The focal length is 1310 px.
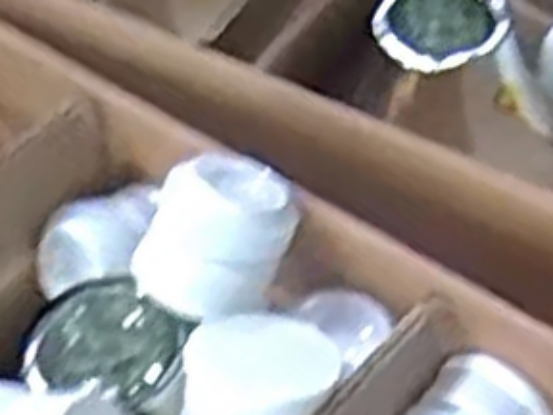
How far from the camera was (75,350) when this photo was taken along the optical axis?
1.316 feet

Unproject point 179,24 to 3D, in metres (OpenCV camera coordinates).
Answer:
(-0.040, -0.077, 0.558)

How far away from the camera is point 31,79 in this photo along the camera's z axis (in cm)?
48.5

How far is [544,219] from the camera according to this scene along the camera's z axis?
41.3 centimetres

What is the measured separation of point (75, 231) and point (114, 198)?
0.020 m

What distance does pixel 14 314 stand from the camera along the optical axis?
47.2 cm

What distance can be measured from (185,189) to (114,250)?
0.056m

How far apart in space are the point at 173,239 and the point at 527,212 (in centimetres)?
11.2

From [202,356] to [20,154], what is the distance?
0.108 meters

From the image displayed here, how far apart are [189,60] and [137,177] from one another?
4.6cm

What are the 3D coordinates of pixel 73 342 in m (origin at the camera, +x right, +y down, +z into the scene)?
(-0.060, 0.041, 0.403)

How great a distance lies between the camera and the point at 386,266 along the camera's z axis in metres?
0.407

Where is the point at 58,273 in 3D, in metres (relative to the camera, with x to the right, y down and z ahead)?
(-0.075, 0.023, 0.463)

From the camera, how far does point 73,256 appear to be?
17.98 inches

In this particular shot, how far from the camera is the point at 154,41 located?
479mm

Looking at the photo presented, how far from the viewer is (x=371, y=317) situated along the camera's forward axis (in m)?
0.410

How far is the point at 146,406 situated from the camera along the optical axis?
0.400m

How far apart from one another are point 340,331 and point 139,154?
0.355 ft
